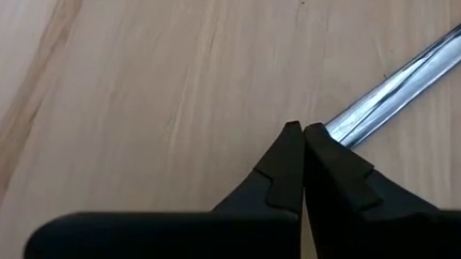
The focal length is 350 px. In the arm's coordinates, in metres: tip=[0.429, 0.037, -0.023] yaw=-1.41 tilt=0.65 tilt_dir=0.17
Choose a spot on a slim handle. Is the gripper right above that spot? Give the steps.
Slim handle: at (426, 70)
Spot straight below the gripper: (301, 140)
Offset right in the image ≈ 0.042 m
Offset up in the image ≈ 0.023 m
Image right, in the arm's axes = (cos(yaw), sin(yaw)) = (cos(-1.41), sin(-1.41)) = (0.160, -0.987)
Image up, in the arm's axes = (-sin(yaw), cos(yaw)) = (0.987, 0.160)
Move = offset right × image right + offset up × image up = 0.042 × (0.160, -0.987) + 0.023 × (0.987, 0.160) = (0.029, -0.038) m
Goal = tip + move = (0.429, 0.037) + (0.029, -0.038) = (0.458, -0.001) m
Length of the move = √(0.029² + (-0.038)²) = 0.048 m
Lined up (within 0.02 m)? 0.048 ≥ 0.02, so no
